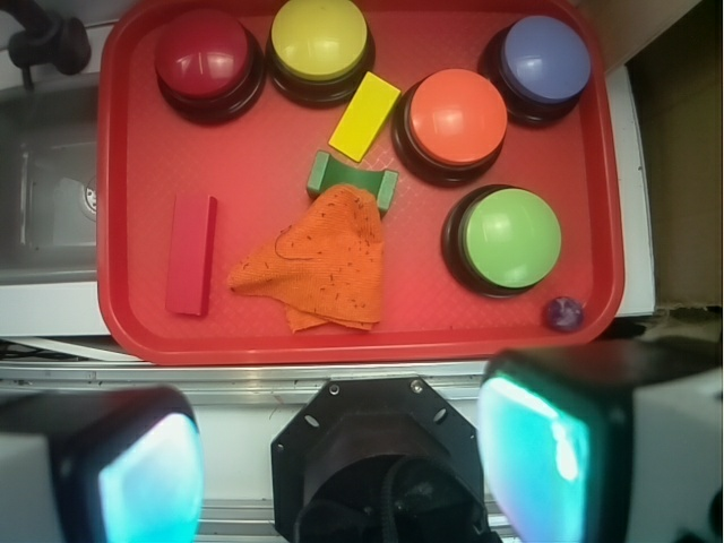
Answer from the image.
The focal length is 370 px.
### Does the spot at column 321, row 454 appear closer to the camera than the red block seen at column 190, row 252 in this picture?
yes

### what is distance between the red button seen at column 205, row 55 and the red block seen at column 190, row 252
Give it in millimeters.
143 millimeters

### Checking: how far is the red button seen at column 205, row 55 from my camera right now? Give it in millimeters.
260 millimeters

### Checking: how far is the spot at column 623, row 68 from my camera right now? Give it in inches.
12.5 inches

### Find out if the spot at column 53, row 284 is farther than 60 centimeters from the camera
no

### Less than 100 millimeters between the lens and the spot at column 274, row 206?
no

